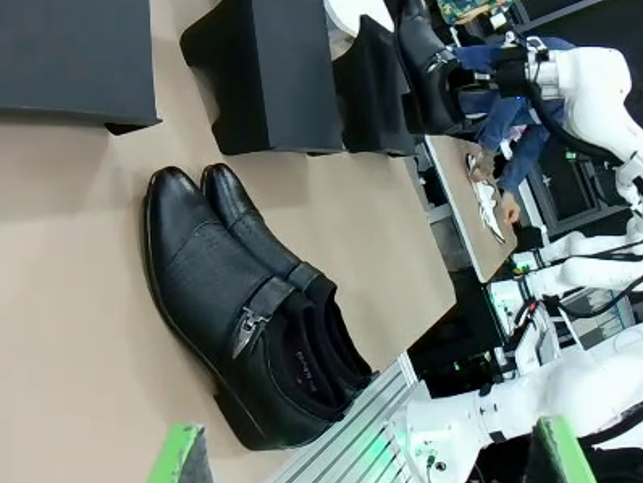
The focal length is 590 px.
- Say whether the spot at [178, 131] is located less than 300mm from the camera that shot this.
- no
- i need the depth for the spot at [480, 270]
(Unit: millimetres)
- about 2110mm
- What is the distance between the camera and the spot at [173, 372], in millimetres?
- about 471mm
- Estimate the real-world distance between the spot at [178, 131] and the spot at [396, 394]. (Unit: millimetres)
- about 760mm
